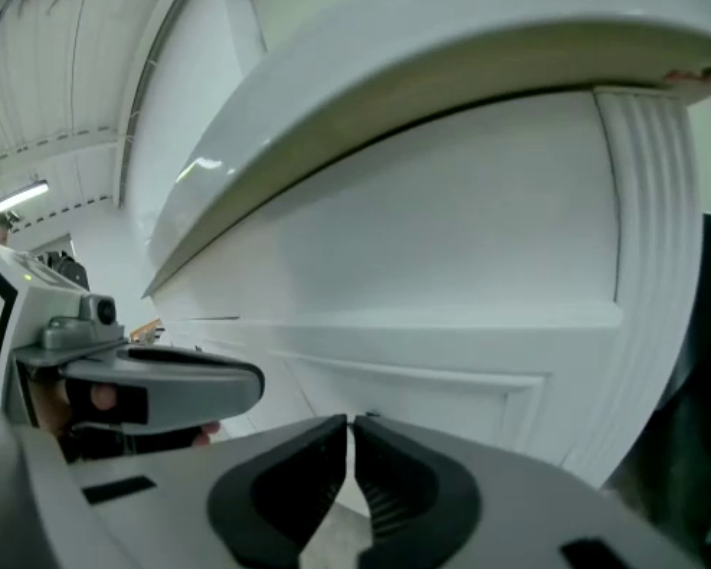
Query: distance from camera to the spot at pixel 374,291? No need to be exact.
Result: 5 in
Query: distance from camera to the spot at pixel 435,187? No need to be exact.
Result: 3 in
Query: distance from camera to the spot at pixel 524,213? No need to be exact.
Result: 3 in
